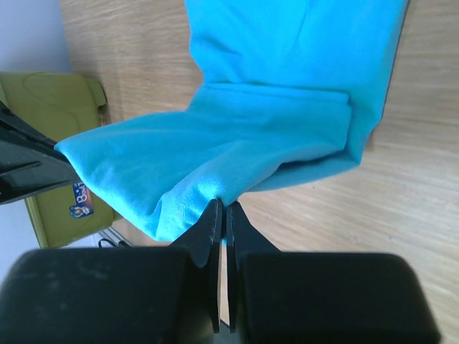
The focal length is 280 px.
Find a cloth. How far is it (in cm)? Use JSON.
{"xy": [284, 112], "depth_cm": 25.8}
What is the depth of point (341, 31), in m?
0.214
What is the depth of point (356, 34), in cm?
20.8
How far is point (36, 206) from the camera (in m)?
0.504
